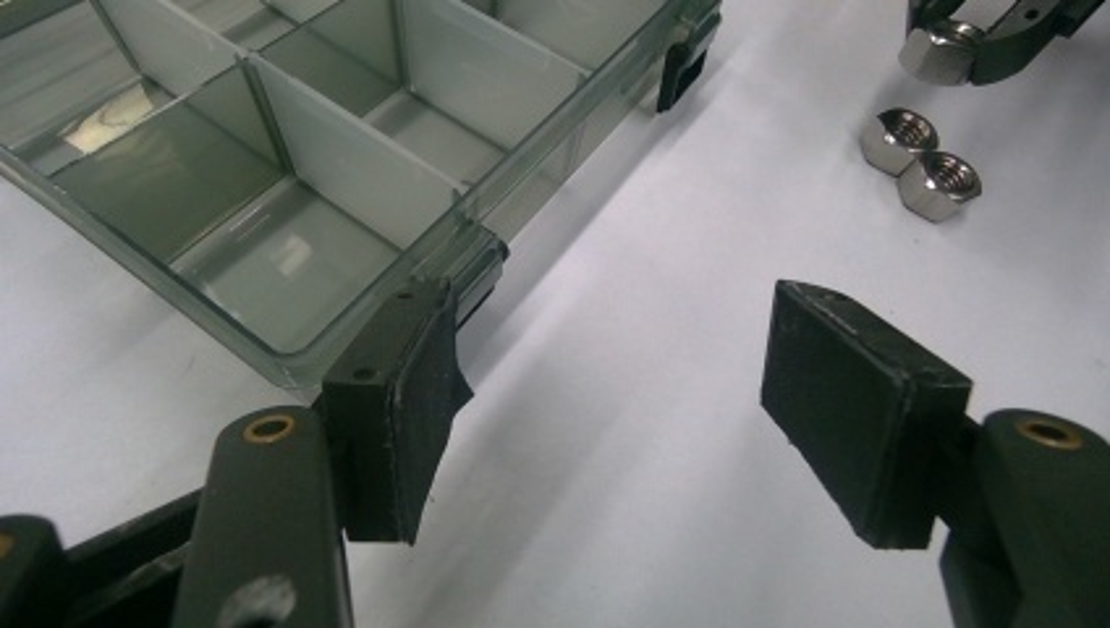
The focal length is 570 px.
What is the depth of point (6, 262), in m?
0.14
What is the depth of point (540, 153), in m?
0.14
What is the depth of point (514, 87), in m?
0.16
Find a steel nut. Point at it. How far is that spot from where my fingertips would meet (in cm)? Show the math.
Where the fingertips would meet: at (606, 324), depth ≈ 11.2 cm
Steel nut: at (941, 45), depth ≈ 16.0 cm
Ahead = object depth − fingertip depth = 16.0 − 11.2 = 4.8 cm
Right of the fingertips ≈ 10.0 cm
Down from the fingertips ≈ -7.8 cm
Total distance = √(ahead² + right² + down²) = √(4.8² + 10.0² + (-7.8)²) = 13.6 cm
